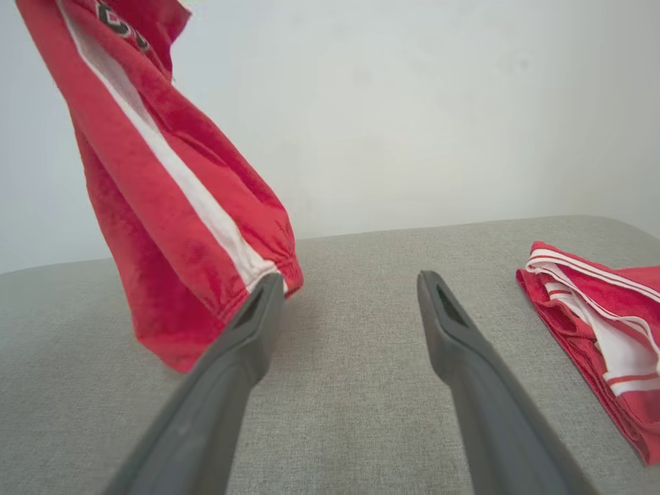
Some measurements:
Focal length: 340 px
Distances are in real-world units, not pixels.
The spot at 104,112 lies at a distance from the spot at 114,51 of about 3.4 centimeters.
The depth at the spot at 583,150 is 53.1 centimeters.
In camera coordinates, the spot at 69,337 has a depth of 33.6 centimeters.
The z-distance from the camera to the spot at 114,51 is 18.7 centimeters.
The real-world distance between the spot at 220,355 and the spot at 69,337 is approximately 34.9 centimeters.
